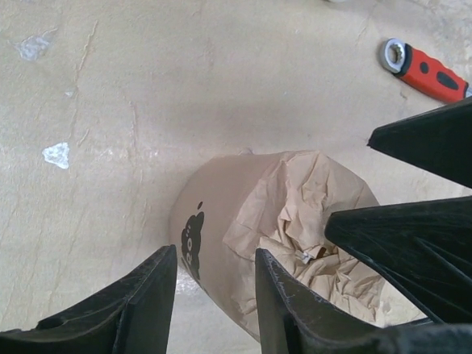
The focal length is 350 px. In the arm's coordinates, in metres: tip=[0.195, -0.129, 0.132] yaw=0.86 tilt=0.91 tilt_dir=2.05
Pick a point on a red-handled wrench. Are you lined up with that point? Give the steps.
Red-handled wrench: pixel (407, 62)
Spot straight below the gripper: (148, 224)
Error right in the image ≈ 0.261 m
Error up in the image ≈ 0.159 m
Image right, in the arm's axes = (cos(yaw), sin(yaw)) = (cos(0.86), sin(0.86)) = (0.652, 0.758)
Image up, in the arm's axes = (-sin(yaw), cos(yaw)) = (-0.758, 0.652)
Move = error right · image right + error up · image up = 0.261 · (0.652, 0.758) + 0.159 · (-0.758, 0.652) = (0.050, 0.302) m
Goal = tip + move = (0.195, -0.129) + (0.050, 0.302) = (0.245, 0.173) m
Length of the move = √(0.050² + 0.302²) = 0.306 m
Lined up (within 0.02 m)? 0.306 ≥ 0.02, so no
